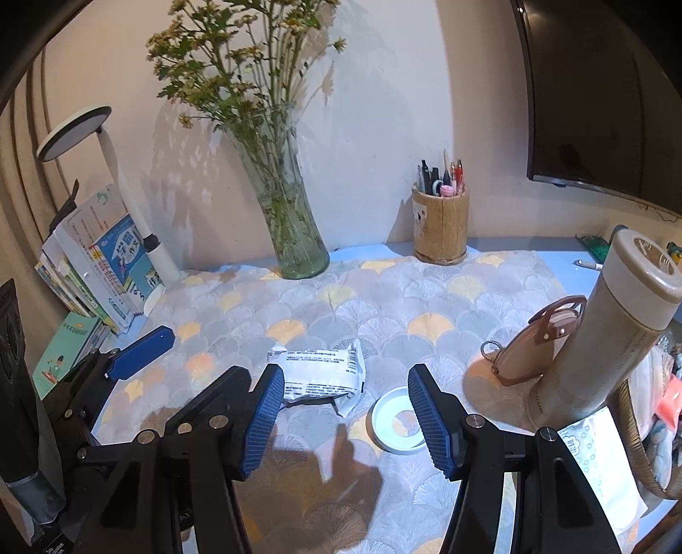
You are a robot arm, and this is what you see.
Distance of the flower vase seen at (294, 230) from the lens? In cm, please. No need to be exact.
42 centimetres
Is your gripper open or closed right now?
My gripper is open.
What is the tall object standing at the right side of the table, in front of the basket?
It is a beige bottle or thermos with a lid.
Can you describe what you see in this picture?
I see a table with a patterned cloth holding a vase of flowers, a pen holder, books, a lamp, a bottle, a small pouch, a white packet and a white ring, with my black and blue gripper in front.
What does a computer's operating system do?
It manages the computer's hardware and lets other programs run on it.
